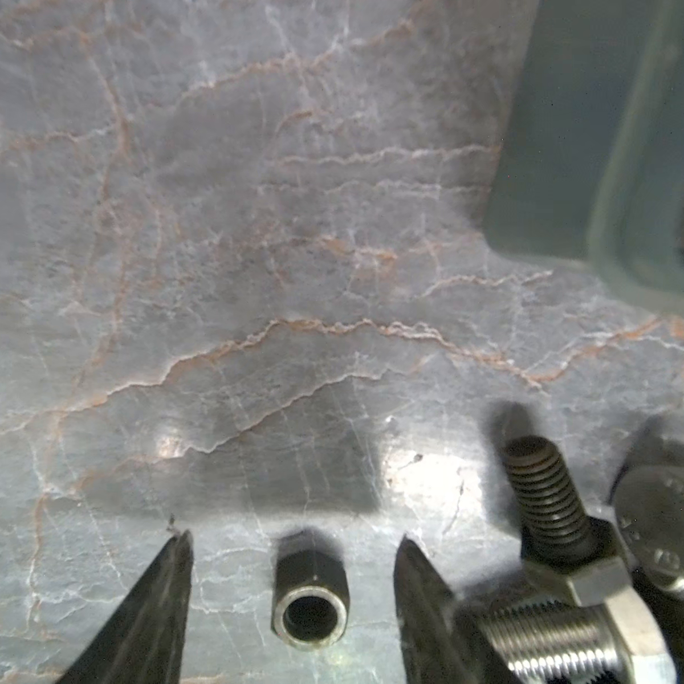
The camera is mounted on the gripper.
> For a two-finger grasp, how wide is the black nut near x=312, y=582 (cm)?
It's about 2.0cm across.
